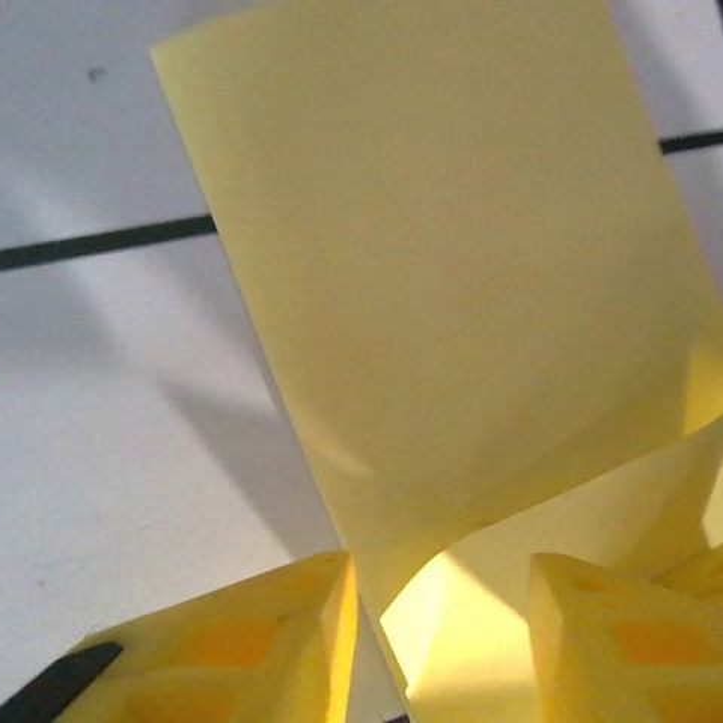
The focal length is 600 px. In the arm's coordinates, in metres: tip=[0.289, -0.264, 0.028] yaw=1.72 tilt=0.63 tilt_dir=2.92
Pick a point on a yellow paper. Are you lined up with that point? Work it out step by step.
Yellow paper: pixel (505, 353)
Where the gripper would land, going straight down: (410, 556)
Gap right in the image ≈ 0.019 m
Gap up in the image ≈ 0.040 m
Image right, in the arm's axes = (cos(yaw), sin(yaw)) = (cos(1.72), sin(1.72)) = (-0.149, 0.989)
Image up, in the arm's axes = (-sin(yaw), cos(yaw)) = (-0.989, -0.149)
Move = gap right * image right + gap up * image up = 0.019 * (-0.149, 0.989) + 0.040 * (-0.989, -0.149) = (-0.042, 0.013) m
Target = tip + move = (0.289, -0.264) + (-0.042, 0.013) = (0.247, -0.251) m
Distance to move = sqrt((-0.042)^2 + 0.013^2) = 0.044 m
Lined up (within 0.02 m)? 0.044 >= 0.02, so no
